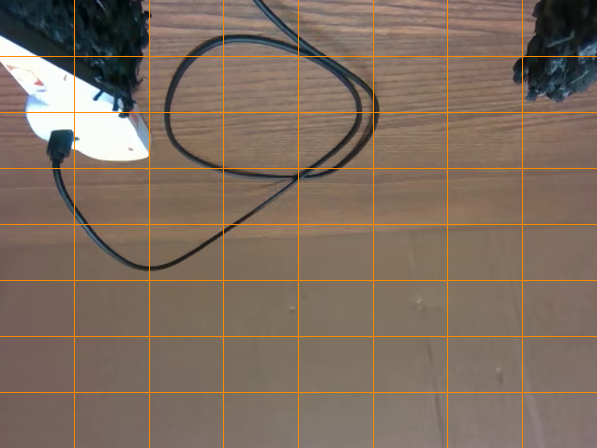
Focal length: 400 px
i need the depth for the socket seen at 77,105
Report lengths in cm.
~29.4cm
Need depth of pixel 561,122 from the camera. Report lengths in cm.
~40.2cm
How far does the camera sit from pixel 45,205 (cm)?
~53.0cm
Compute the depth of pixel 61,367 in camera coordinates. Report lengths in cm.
~56.8cm
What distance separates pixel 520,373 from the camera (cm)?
~55.2cm
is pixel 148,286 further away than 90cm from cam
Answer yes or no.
No
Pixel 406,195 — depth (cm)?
~53.7cm
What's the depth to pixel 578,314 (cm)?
~58.6cm
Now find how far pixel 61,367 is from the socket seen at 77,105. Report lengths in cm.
~42.4cm
